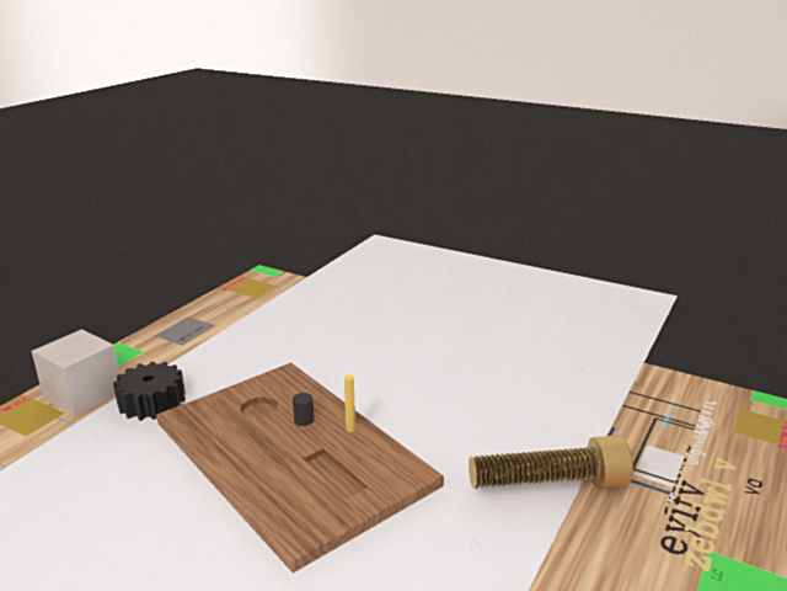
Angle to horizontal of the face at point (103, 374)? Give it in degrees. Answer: 90
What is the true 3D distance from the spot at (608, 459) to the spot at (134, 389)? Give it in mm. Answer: 319
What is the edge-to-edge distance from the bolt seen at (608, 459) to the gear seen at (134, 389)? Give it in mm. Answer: 215
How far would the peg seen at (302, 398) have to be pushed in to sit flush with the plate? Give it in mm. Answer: 18
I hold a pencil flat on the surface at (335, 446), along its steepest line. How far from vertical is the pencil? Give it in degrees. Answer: 90
